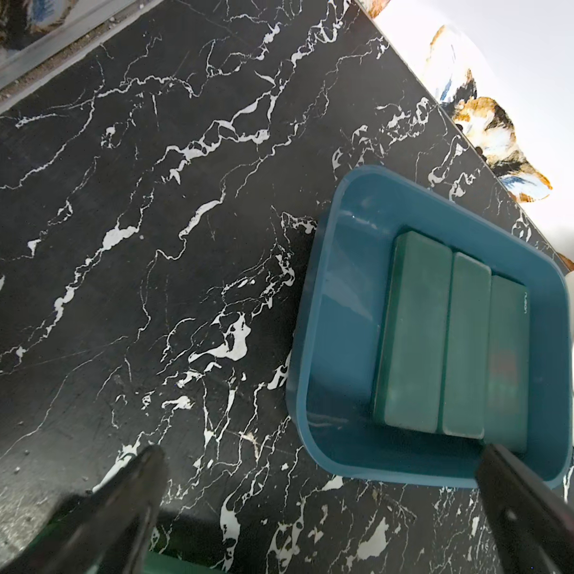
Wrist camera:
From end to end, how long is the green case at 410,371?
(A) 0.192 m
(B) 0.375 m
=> A
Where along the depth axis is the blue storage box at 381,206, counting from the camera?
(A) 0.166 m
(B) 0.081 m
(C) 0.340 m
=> C
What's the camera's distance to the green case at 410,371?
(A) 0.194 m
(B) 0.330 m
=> B
